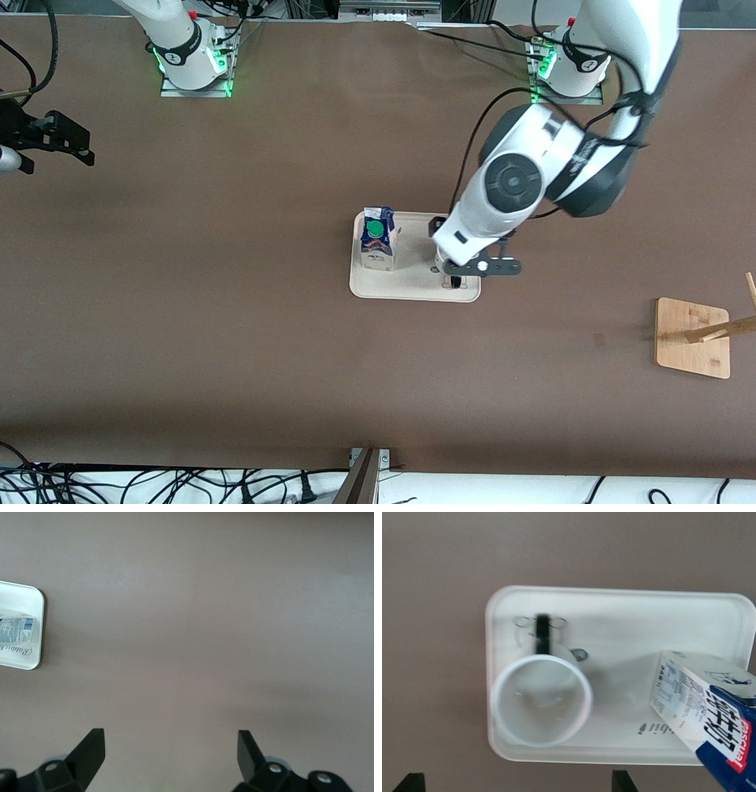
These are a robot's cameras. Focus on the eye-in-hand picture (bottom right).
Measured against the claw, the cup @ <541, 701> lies right.
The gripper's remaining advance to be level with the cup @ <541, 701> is 22.5 cm.
